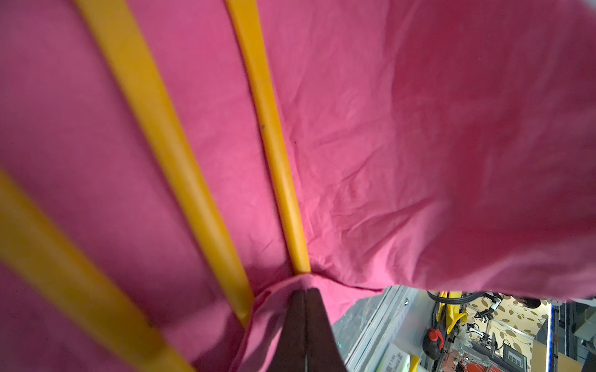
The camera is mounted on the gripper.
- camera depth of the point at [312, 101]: 0.068 m
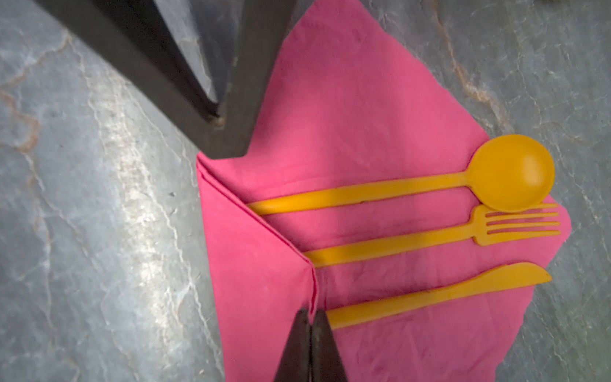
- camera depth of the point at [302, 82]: 0.122 m
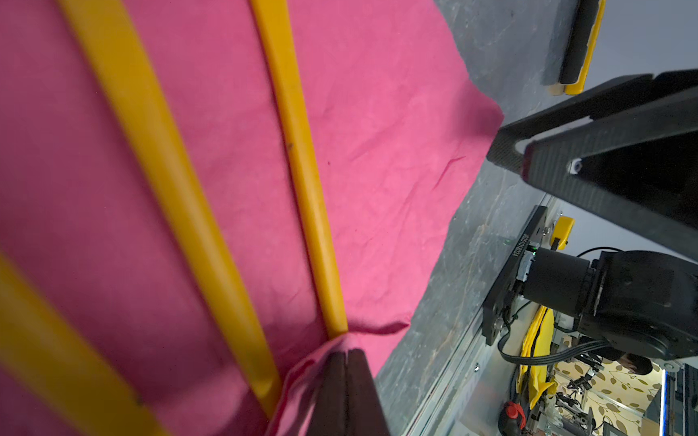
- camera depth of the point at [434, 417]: 0.236 m
